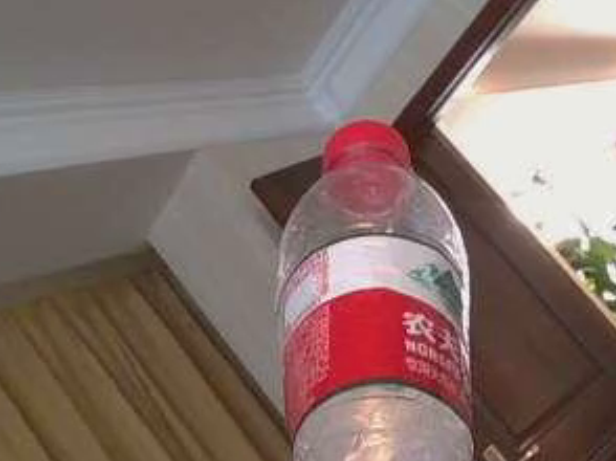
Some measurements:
Q1. Is the surface at (x=212, y=166) more than 1 m from where the picture was taken?
[A] Yes
[B] No
A1. [A] Yes

Q2. Distance from the surface at (x=566, y=84) to the surface at (x=267, y=36)?
[A] 1.02 m
[B] 0.22 m
[C] 0.37 m
[D] 0.62 m
A2. [A] 1.02 m

Q3. Using depth, how far is the surface at (x=45, y=269) from the surface at (x=212, y=166)?
[A] 1.68 m
[B] 0.64 m
[C] 1.03 m
A3. [B] 0.64 m

Q4. Guess how far the surface at (x=566, y=84) is from the lens.
[A] 4.35 m
[B] 6.88 m
[C] 2.75 m
[D] 1.74 m
A4. [C] 2.75 m

Q5. What is the depth value of the surface at (x=45, y=269)?
[A] 2.68 m
[B] 1.77 m
A5. [A] 2.68 m

Q6. Any idea how far the surface at (x=589, y=319) is from the surface at (x=172, y=133)?
[A] 0.71 m
[B] 1.46 m
[C] 1.02 m
A6. [B] 1.46 m

Q7. distance from camera to the surface at (x=267, y=36)?
[A] 1.44 m
[B] 2.89 m
[C] 0.72 m
[D] 0.36 m
A7. [B] 2.89 m

Q8. What is the distance between the camera and the surface at (x=598, y=118)?
[A] 2.70 m
[B] 1.17 m
[C] 1.78 m
A8. [A] 2.70 m

